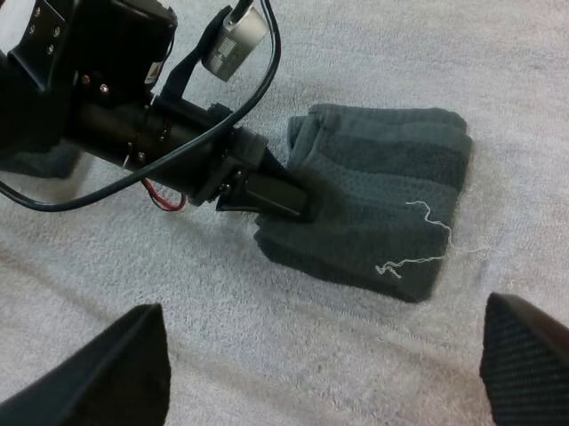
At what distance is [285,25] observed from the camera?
1.819ft

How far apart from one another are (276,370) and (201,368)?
2.46 inches

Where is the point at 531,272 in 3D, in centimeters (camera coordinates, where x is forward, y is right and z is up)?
(38.5, 16.9, -3.6)

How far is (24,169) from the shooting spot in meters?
0.547

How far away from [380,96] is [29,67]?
287 mm

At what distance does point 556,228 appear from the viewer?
39.3 cm

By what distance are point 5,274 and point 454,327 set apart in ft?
1.363

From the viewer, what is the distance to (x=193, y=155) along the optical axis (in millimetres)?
360

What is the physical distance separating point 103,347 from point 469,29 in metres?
0.481

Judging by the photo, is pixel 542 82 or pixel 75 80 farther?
pixel 542 82

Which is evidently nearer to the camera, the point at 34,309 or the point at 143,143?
the point at 143,143

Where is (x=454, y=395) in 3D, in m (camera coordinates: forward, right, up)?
(0.360, 0.108, -0.115)

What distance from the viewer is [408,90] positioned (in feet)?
1.572

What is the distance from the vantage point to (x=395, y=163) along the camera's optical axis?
1.480 ft

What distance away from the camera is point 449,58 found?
1.577 feet

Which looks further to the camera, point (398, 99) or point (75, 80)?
point (398, 99)

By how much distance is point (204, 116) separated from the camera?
1.211 feet

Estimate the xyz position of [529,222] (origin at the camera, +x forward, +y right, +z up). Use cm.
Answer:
(40.0, 17.5, -0.1)

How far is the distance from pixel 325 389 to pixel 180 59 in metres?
0.377

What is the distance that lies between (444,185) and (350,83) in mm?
138

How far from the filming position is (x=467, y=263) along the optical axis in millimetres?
400
